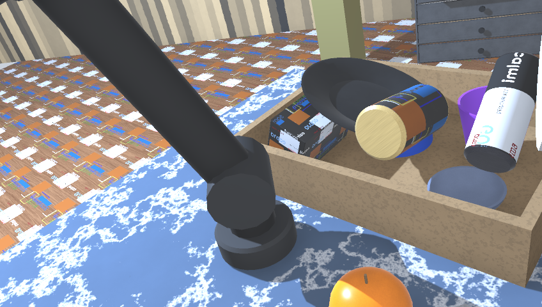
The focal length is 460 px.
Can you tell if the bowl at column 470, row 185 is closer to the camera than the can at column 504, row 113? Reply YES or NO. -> NO
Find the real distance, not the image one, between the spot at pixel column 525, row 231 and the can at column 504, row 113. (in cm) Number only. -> 14.0
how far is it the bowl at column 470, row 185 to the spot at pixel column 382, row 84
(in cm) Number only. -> 22.4
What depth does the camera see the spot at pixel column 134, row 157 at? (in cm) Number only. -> 214.3
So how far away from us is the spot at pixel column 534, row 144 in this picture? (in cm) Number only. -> 61.7
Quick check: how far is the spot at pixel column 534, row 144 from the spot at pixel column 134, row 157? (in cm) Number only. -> 182.2
